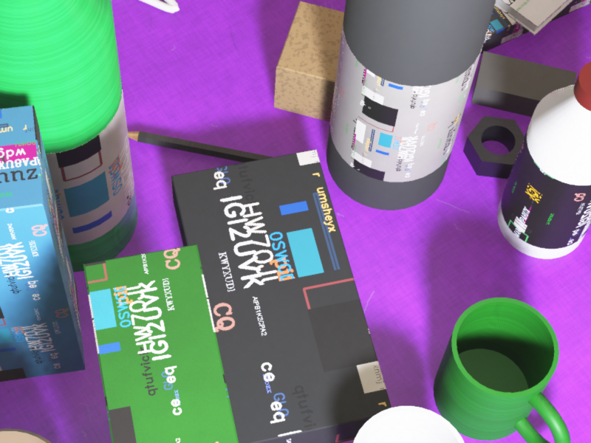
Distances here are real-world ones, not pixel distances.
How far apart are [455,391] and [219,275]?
0.170 m

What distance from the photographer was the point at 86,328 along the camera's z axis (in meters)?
0.864

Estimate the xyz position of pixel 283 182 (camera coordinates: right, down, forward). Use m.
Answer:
(-0.008, -0.026, 0.882)

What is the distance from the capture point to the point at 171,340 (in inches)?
24.77

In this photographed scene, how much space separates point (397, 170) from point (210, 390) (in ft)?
0.975

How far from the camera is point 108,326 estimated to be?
63.1cm

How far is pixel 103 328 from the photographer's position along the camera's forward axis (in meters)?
0.630

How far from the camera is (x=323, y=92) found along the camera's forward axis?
0.920m

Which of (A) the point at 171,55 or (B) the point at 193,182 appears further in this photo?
(A) the point at 171,55

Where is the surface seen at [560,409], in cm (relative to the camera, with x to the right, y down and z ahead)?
(17.5, 12.4, 85.3)

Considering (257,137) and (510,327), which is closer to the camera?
(510,327)

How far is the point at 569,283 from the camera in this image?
0.897 metres

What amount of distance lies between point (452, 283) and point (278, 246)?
12.8 centimetres

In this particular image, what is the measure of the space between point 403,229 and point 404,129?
108 mm

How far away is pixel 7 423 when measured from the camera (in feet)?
2.724

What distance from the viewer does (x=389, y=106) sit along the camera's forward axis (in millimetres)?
805

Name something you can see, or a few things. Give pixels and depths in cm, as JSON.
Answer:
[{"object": "box", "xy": [309, 62], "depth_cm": 91.2}]

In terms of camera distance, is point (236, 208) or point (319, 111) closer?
point (236, 208)
